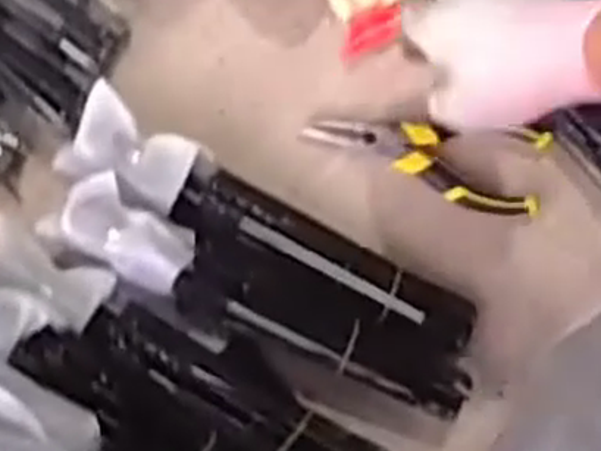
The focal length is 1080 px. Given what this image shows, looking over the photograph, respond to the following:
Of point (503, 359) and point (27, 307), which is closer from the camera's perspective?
point (27, 307)

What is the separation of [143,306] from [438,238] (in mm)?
199

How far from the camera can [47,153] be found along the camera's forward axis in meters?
0.70

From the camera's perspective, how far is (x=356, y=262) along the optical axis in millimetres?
690

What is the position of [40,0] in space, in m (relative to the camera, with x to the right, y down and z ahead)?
(-0.160, -0.137, 0.671)

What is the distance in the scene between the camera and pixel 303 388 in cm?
71.0

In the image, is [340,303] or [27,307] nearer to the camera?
[27,307]

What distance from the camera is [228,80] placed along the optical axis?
0.71 metres

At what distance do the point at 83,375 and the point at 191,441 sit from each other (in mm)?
79

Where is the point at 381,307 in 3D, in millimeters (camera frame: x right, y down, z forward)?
(52, 53, 693)

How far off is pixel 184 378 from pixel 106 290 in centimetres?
7.1

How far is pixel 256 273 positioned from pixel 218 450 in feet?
0.37

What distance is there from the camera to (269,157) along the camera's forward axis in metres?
0.71

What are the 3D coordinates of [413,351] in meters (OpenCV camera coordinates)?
(0.073, 0.082, 0.698)

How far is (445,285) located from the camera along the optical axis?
28.29 inches

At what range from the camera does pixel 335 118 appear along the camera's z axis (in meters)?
0.71

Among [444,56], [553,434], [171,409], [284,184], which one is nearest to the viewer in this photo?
[553,434]

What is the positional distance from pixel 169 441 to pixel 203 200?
149mm

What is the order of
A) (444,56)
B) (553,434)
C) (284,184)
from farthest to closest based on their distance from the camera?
1. (284,184)
2. (444,56)
3. (553,434)

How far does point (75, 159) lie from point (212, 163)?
85mm

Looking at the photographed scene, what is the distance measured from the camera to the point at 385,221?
2.343ft

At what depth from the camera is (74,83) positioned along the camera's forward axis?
683 millimetres

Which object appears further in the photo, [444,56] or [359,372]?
[359,372]
